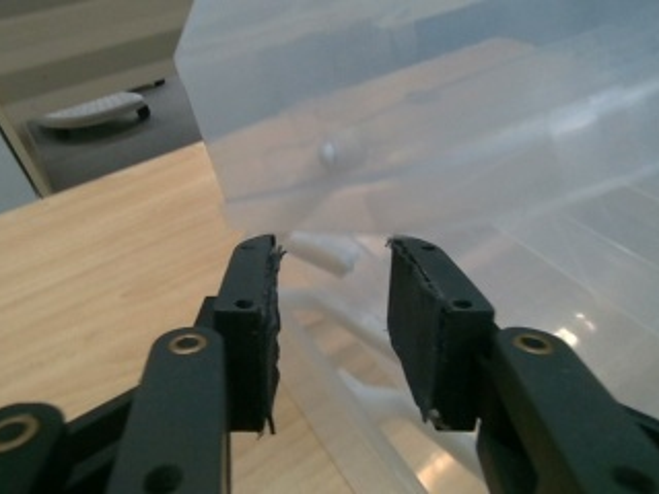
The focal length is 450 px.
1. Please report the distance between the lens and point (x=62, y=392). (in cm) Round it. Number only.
27
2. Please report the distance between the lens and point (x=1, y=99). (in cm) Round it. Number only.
112
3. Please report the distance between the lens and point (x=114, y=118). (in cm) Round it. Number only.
175
